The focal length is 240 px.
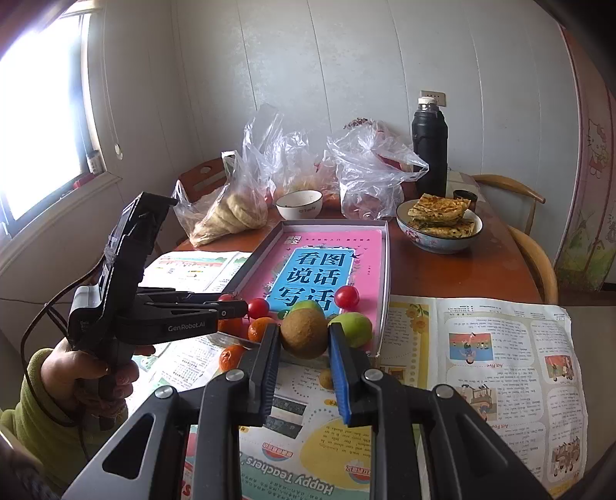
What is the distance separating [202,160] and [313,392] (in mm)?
1561

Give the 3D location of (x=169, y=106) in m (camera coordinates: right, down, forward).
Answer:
(-0.816, -0.977, 0.996)

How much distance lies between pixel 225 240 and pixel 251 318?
31.5 centimetres

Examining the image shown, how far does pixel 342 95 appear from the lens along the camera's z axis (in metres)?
0.912

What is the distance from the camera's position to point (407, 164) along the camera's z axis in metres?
0.444

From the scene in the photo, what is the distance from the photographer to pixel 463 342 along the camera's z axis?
23.7cm

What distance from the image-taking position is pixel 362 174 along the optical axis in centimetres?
45.5

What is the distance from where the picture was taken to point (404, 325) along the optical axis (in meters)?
0.281

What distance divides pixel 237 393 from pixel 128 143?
134.4 centimetres

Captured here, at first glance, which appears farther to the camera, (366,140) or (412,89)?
(412,89)

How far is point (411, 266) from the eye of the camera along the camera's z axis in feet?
1.228

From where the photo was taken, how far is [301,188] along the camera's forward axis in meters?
0.608

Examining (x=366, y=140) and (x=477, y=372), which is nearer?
(x=477, y=372)

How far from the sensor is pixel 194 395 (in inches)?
2.60

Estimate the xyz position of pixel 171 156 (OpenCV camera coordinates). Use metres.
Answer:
(-0.794, -0.665, 1.118)

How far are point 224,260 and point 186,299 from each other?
10.52 inches

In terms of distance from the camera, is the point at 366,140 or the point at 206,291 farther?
the point at 366,140
